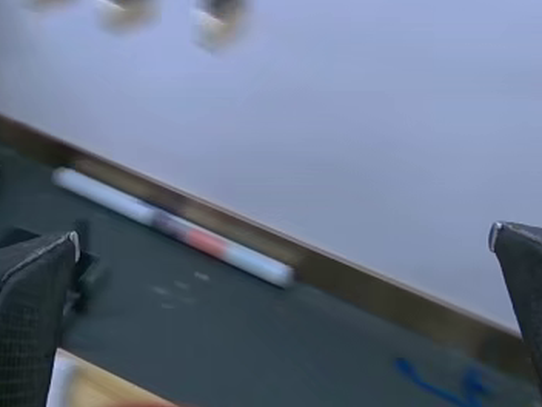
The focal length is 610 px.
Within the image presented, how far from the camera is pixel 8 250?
0.293ft

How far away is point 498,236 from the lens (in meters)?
0.107

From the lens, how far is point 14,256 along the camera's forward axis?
0.279 ft

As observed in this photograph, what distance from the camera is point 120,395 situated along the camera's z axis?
335 millimetres

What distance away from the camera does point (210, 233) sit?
144.3 cm
